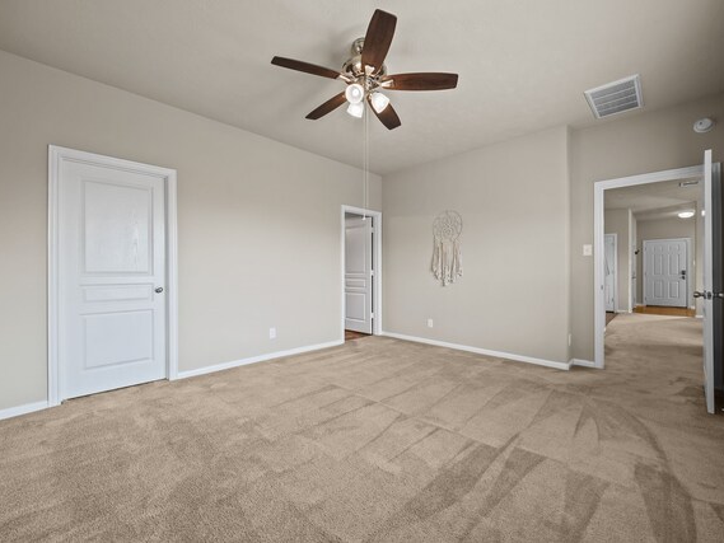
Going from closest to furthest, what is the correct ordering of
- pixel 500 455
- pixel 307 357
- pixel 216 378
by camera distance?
pixel 500 455
pixel 216 378
pixel 307 357

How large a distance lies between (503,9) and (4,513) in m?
3.78

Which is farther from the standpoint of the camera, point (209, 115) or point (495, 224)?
point (495, 224)

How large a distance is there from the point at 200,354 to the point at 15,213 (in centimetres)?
193

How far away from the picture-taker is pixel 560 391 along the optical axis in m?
3.11

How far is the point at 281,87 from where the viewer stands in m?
3.01

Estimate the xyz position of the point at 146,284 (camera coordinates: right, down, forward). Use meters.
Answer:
(-2.12, 0.13, 3.35)

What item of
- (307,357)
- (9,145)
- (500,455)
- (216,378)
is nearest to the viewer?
(500,455)

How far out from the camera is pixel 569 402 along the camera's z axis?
9.31 ft

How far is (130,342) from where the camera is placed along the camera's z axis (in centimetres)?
325

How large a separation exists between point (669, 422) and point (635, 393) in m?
0.63

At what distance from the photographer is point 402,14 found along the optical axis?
7.07ft

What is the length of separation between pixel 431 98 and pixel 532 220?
1929 millimetres

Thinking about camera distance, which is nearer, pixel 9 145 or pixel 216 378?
pixel 9 145

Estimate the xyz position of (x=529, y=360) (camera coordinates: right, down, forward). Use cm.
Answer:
(202, 107, 409)

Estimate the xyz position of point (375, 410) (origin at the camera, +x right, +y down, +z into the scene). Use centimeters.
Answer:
(11, 109, 268)

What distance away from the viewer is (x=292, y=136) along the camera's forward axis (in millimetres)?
4151

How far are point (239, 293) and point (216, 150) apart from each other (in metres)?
1.62

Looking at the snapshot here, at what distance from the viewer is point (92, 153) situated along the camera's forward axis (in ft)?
9.69

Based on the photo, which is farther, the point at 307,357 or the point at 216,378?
the point at 307,357

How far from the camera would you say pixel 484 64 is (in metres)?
2.69

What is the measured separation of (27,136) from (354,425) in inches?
133

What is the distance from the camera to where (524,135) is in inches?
161
